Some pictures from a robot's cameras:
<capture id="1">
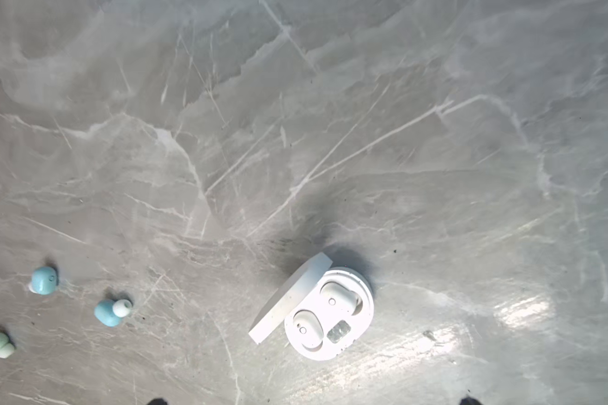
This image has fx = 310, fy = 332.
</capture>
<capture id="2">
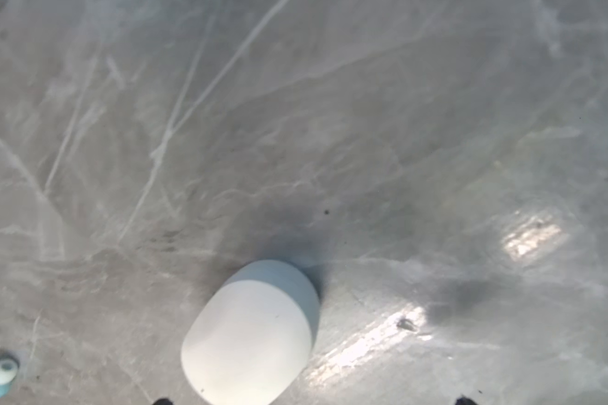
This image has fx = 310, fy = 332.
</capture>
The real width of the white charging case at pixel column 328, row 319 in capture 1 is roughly 2.4 inches.
